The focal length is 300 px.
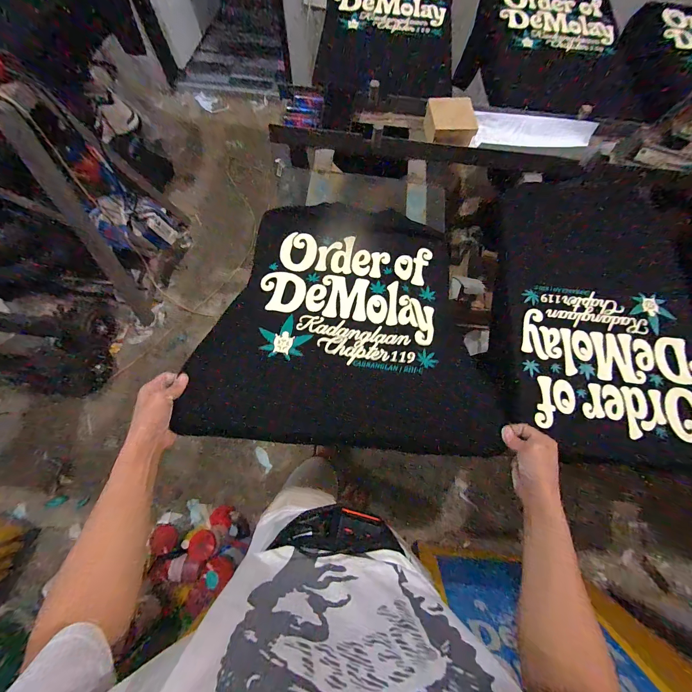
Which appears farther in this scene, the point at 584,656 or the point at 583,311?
the point at 583,311

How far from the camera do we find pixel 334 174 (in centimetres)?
79.3

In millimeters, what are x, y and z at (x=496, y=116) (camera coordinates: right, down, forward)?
(440, -667, 886)

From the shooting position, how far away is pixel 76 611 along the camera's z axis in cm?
32.2

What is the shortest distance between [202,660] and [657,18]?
6.756 feet

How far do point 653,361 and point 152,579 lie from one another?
93.3 centimetres

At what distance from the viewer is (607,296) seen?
0.675 meters

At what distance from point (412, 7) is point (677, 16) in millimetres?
937

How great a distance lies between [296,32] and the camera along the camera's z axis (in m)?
1.827

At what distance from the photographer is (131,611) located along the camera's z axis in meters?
0.349

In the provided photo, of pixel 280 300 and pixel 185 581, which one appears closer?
pixel 185 581

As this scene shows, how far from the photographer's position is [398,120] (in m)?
0.848

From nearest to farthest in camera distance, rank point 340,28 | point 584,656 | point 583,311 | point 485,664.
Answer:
point 485,664 → point 584,656 → point 583,311 → point 340,28

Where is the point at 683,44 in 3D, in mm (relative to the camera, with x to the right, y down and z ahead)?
(1105, -989, 997)

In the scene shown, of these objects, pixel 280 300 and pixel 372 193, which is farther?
pixel 372 193

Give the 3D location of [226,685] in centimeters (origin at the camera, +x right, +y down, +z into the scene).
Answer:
(-8.3, 23.6, 21.1)

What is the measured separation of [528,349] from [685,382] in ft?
1.000

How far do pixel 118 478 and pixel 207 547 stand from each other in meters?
0.149

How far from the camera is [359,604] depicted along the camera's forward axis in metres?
0.342

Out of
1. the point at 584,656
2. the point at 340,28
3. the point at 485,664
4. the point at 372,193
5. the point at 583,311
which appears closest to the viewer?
the point at 485,664

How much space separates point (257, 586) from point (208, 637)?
0.324 ft

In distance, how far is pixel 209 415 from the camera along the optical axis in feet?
1.608

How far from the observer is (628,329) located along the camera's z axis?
2.116 feet
